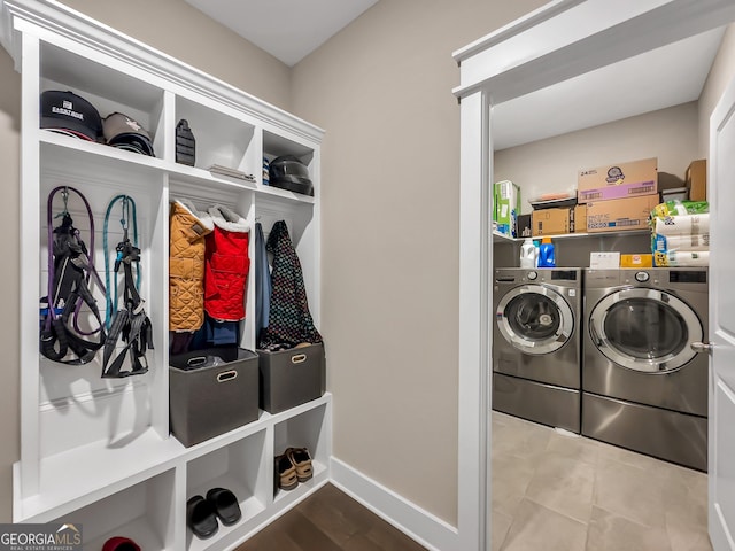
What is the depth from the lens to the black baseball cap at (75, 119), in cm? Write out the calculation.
Edges: (40, 105), (102, 122)
Real size across the view ~ 23.7 cm
Size in the image = sqrt((102 - 40)**2 + (122 - 105)**2) = 64 px
Focal length ~ 310 px
Distance from the camera = focal length * real size / size in the image = 310 * 23.7 / 64 = 114.8 cm
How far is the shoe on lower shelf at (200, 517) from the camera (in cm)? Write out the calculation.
Edges: (202, 495), (202, 539)
Real size across the view ~ 19.5 cm
Size in the image = 539 - 495 = 44 px
Distance from the camera = focal length * real size / size in the image = 310 * 19.5 / 44 = 137.4 cm
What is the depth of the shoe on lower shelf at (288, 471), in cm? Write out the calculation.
Edges: (282, 453), (289, 490)
Real size across the view ~ 20.1 cm
Size in the image = sqrt((289 - 282)**2 + (490 - 453)**2) = 38 px
Distance from the camera = focal length * real size / size in the image = 310 * 20.1 / 38 = 164.0 cm
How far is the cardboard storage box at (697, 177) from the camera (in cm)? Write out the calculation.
Edges: (696, 159), (696, 201)
Real size across the view ~ 29.4 cm
Size in the image = 201 - 159 = 42 px
Distance from the camera = focal length * real size / size in the image = 310 * 29.4 / 42 = 217.0 cm
